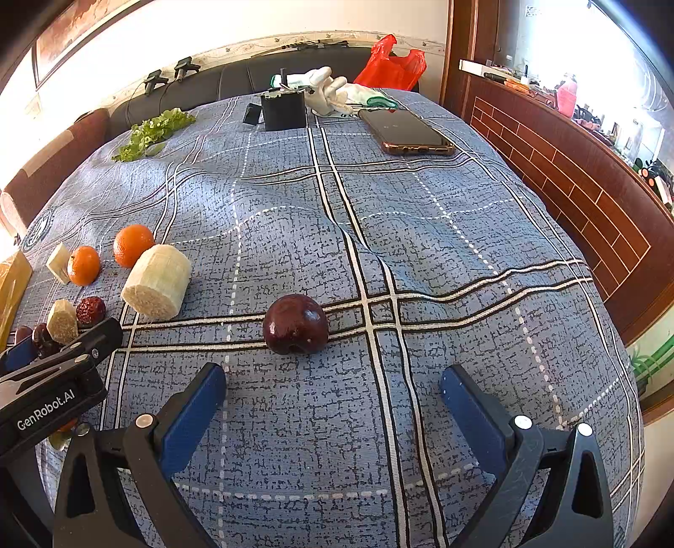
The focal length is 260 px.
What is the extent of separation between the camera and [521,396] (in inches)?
3.52

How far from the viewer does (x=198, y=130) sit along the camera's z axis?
13.47 inches

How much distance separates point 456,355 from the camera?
10.9 cm

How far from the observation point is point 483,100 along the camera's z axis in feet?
2.47

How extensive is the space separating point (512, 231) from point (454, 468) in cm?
14.9

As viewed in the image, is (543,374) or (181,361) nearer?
(543,374)

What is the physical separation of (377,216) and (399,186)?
0.182 feet

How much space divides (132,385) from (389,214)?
190 millimetres

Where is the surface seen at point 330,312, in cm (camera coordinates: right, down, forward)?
(-0.1, 1.1, 12.6)

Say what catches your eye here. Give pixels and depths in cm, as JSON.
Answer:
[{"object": "glossy cherry", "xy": [295, 323], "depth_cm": 10.6}]

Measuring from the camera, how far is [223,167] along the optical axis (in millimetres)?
235

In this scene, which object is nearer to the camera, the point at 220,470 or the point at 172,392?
the point at 220,470

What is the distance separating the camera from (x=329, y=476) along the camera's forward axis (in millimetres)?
80

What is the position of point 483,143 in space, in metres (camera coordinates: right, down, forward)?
(0.197, -0.194, 0.257)

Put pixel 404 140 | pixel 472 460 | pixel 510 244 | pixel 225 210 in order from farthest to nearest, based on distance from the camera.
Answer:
1. pixel 404 140
2. pixel 225 210
3. pixel 510 244
4. pixel 472 460

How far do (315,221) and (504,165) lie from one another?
25.3 cm

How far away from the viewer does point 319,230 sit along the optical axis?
14.0 centimetres

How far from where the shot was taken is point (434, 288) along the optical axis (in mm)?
132
